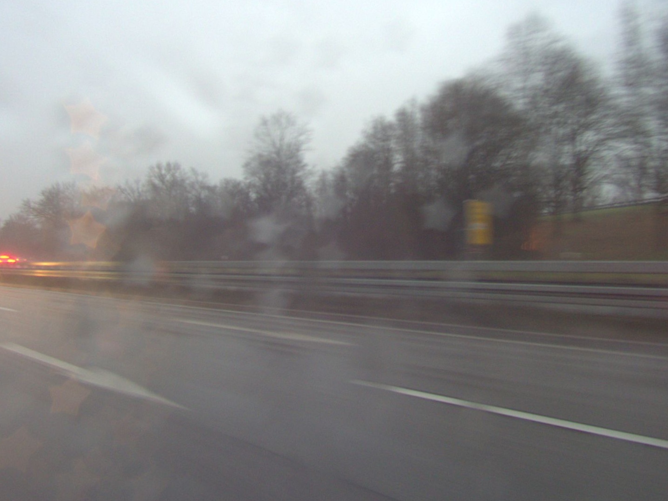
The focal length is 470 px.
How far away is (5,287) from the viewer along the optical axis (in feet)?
78.2

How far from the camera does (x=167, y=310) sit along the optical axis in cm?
1171

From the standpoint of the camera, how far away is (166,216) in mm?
72690

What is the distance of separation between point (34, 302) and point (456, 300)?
1358 centimetres

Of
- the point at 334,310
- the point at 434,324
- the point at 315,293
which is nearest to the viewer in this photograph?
the point at 434,324

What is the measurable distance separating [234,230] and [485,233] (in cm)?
2923

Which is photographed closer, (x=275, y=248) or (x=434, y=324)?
(x=434, y=324)

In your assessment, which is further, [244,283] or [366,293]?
[244,283]

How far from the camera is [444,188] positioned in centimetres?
3834

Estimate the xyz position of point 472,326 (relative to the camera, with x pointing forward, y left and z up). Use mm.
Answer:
(8833, -2542, -1355)

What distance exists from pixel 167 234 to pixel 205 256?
12388 millimetres

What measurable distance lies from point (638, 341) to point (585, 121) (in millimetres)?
2130

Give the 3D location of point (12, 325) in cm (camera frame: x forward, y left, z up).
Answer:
(995, 721, -164)

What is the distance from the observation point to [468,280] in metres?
10.2

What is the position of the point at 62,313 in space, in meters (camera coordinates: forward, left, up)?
(11.96, 7.25, -1.64)

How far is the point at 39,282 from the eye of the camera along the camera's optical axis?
75.6 ft

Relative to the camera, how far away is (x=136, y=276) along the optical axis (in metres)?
17.1

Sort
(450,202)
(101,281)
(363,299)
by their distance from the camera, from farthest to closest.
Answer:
(450,202) > (101,281) > (363,299)

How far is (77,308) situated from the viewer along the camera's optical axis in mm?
12630

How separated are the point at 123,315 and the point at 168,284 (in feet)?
15.2

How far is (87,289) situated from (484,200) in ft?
69.6

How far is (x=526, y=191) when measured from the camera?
97.0 feet

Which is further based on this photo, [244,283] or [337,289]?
[244,283]
